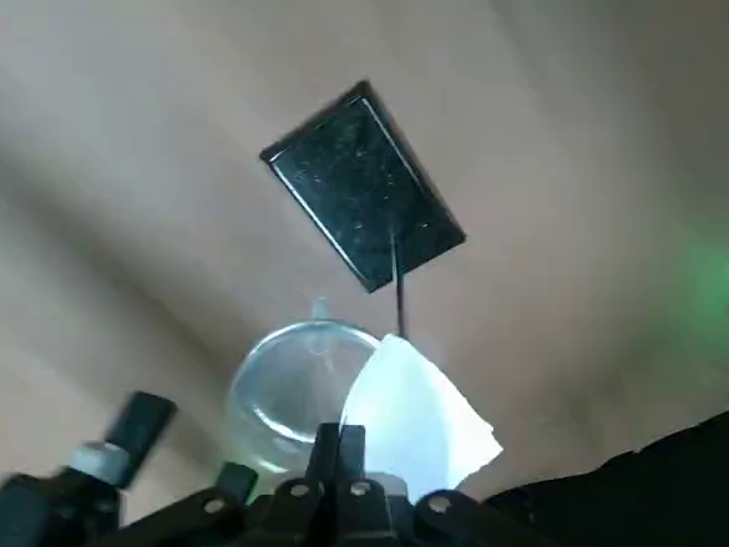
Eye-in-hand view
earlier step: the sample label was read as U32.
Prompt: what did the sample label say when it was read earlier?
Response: the sample label said U32.

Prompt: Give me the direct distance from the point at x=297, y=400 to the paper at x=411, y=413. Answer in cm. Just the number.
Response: 9.4

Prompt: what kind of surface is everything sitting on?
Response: it's a plain beige or light brown surface.

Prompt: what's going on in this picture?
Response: a dark gripper is holding a folded white piece of paper next to a clear round container, with a black rectangular plate and a thin rod on a beige surface.

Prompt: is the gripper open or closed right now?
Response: closed on something white

